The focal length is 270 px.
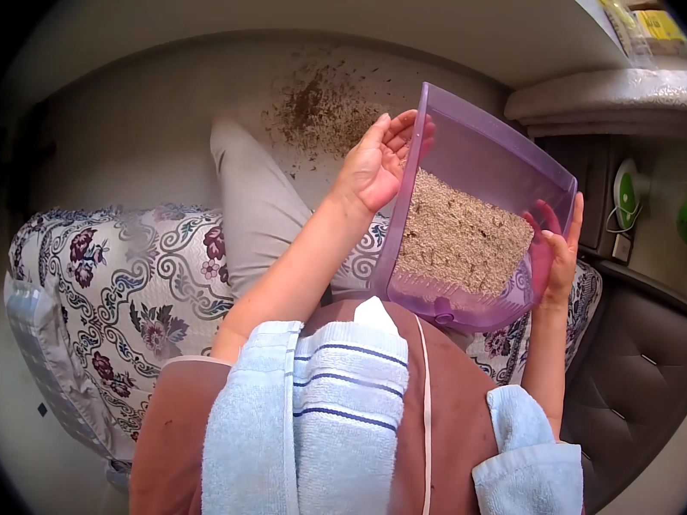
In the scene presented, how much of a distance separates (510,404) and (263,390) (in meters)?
0.191

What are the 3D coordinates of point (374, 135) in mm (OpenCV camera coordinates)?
(33, -135, 270)

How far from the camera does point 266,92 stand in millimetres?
728

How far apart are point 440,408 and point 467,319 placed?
0.191m

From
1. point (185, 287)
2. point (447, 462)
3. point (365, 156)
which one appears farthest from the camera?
point (185, 287)

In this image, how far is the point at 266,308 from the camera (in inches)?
10.01

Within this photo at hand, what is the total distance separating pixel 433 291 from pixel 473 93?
903 millimetres

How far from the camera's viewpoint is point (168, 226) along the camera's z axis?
446mm

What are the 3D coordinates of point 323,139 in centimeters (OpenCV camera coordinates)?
(-6.9, -38.8, 80.9)

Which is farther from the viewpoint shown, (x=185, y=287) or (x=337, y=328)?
(x=185, y=287)

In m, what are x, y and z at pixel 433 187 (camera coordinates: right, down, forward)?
(0.104, -0.084, 0.290)

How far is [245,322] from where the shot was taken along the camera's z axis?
25.1cm

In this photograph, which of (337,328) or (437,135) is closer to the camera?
(337,328)

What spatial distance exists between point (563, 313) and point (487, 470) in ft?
0.836

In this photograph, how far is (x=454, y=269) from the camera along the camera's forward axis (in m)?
0.322

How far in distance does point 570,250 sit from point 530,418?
0.766 feet

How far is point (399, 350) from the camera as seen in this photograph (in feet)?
0.541

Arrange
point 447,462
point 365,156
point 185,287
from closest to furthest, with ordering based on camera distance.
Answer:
1. point 447,462
2. point 365,156
3. point 185,287

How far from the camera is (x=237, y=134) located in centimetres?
48.1

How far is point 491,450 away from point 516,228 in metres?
0.281

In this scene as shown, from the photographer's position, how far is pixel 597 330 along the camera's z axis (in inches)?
24.60

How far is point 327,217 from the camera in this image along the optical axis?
0.269 m
